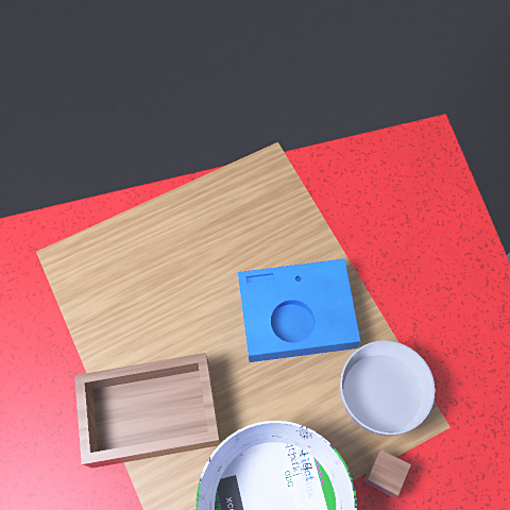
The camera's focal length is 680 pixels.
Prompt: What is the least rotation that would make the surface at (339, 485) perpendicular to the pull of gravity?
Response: 80°.

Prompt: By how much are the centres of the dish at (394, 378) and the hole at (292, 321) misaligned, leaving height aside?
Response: 4.0 in.

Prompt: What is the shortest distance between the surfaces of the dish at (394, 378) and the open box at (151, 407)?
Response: 4.4 in.

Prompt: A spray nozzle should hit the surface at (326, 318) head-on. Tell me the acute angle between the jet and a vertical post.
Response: 0°.

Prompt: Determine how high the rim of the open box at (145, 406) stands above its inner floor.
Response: 1.2 in.

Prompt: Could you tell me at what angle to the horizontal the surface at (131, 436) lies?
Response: 0°.

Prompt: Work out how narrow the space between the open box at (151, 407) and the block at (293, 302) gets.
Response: 1.5 in.

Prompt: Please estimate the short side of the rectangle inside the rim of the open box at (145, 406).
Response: 2.4 in.

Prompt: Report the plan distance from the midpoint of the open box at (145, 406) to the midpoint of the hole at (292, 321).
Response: 6.0 in.

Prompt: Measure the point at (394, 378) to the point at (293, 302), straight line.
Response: 4.6 in.

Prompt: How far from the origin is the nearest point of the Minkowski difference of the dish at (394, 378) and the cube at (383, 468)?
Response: 0.5 in.

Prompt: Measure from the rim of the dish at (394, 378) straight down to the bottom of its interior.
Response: 1.2 in.

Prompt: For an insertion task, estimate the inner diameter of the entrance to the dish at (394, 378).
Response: 3.1 in.

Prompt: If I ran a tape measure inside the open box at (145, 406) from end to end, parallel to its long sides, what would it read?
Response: 4.0 in.

